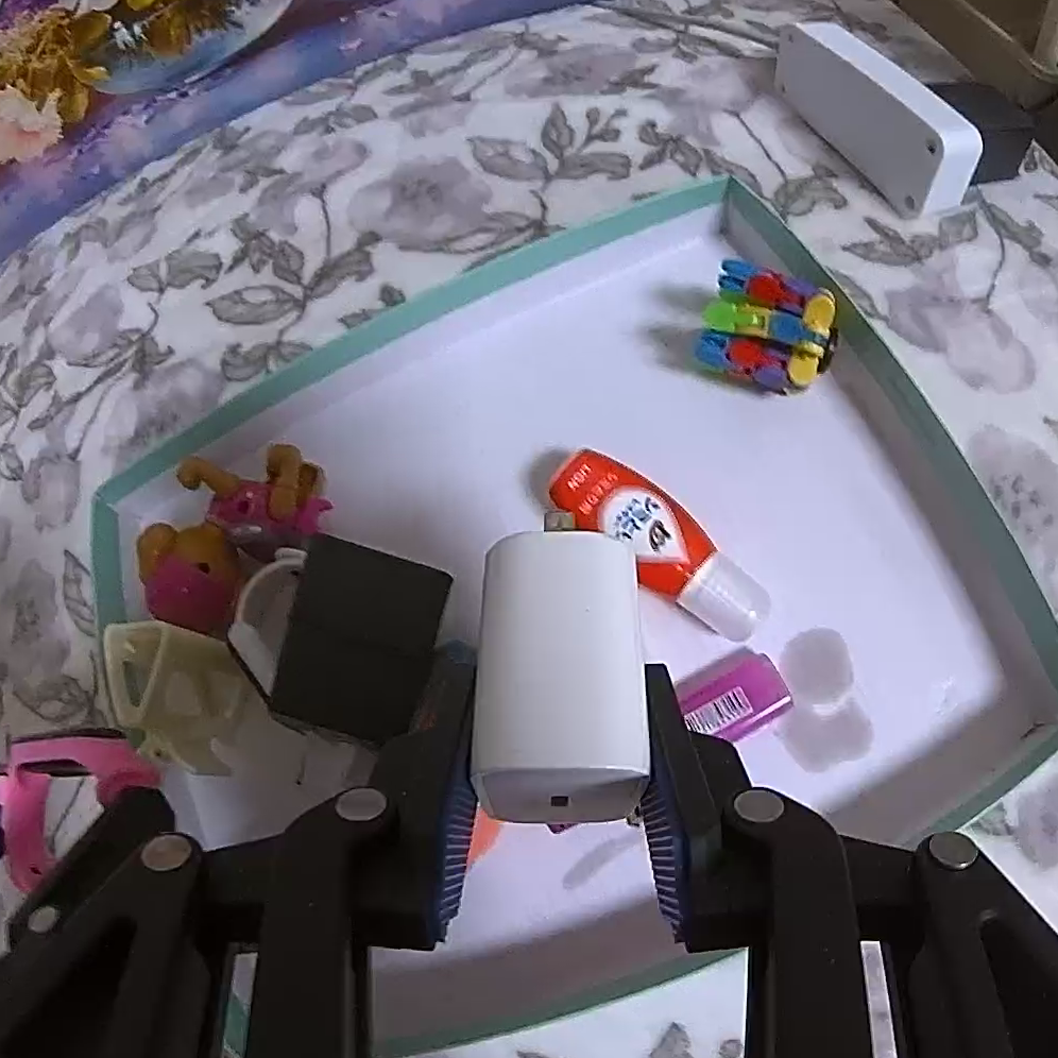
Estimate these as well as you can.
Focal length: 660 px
From the look of it, the white charger block at (559, 693) is 9cm from the camera.
The direct distance between the white charger block at (559, 693) and the orange tube at (606, 496) works out to 10cm.
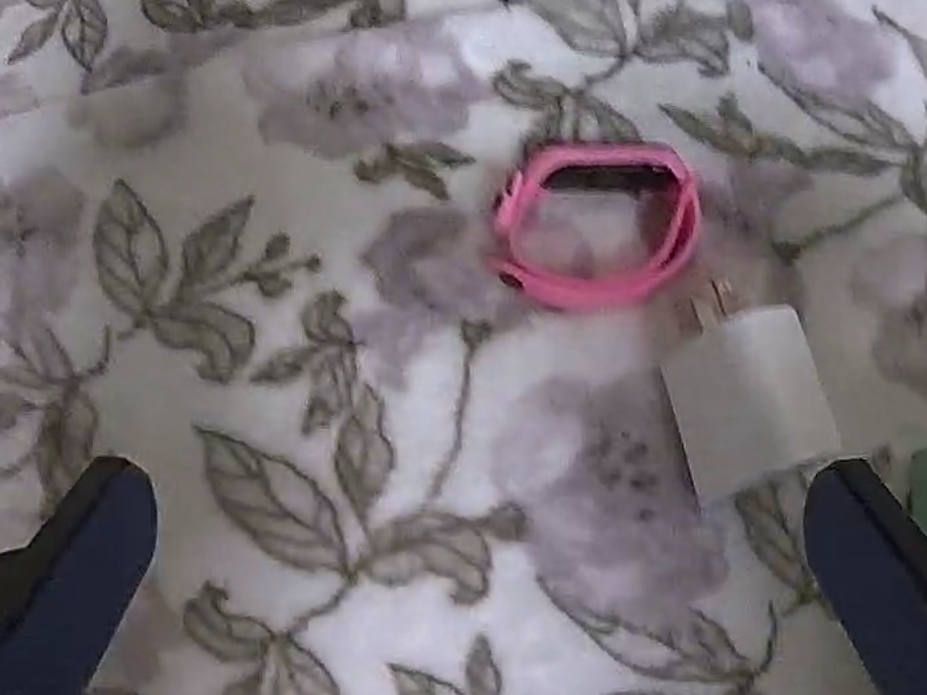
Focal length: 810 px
From the look of it, the pink rubbery wristband is 24cm from the camera.
The direct distance between the pink rubbery wristband at (658, 168) and the floral blanket at (98, 85) works out to 20cm.
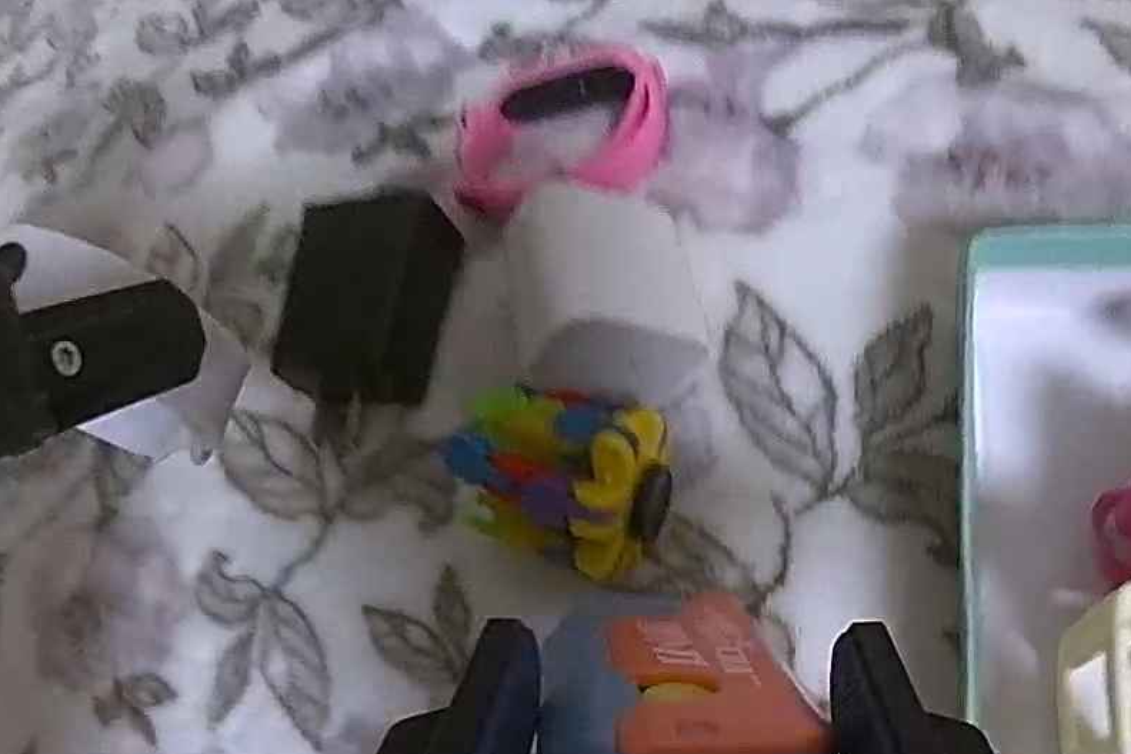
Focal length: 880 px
From the look of it, the multicoloured plastic block toy at (574, 484) is 17cm from the camera.
